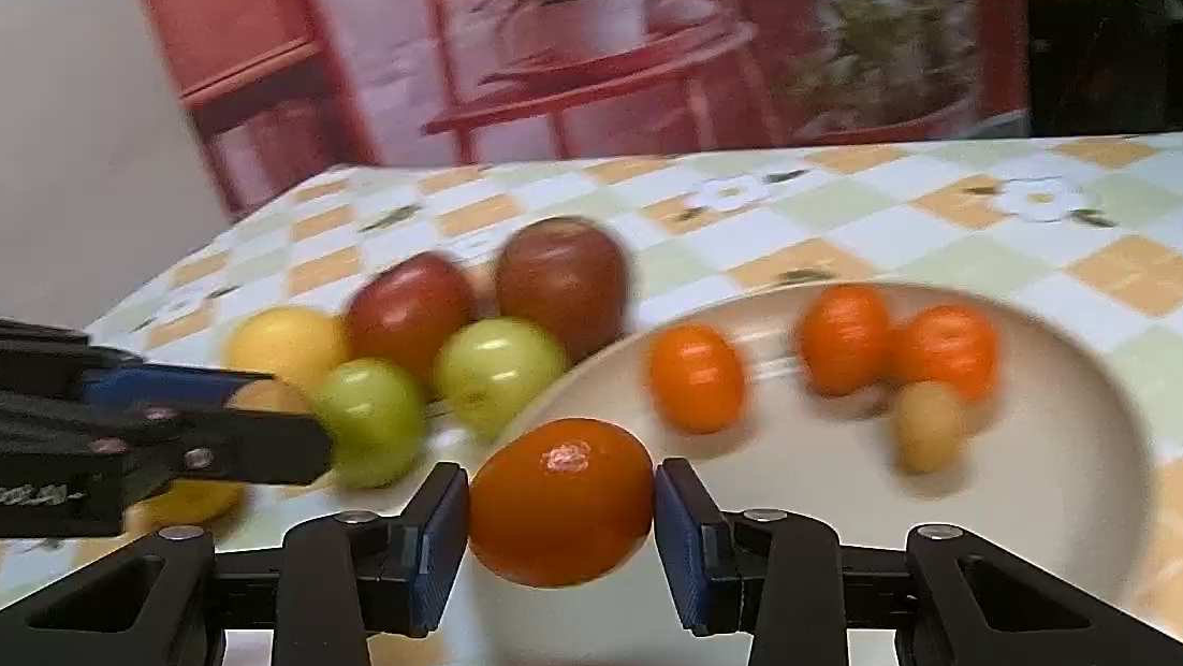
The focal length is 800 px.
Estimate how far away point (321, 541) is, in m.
0.091
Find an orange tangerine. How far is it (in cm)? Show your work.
Position in the image: (561, 502)
Opposite edges: (561, 420), (561, 588)
Size in the image = 588 - 420 = 168 px
Physical size: about 3.1 cm
Distance = focal length * physical size / size in the image = 800 * 3.1 / 168 = 14.8 cm
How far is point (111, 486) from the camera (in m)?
0.137
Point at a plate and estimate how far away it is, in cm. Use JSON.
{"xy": [1103, 402], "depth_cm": 19.4}
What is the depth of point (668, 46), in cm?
102.5
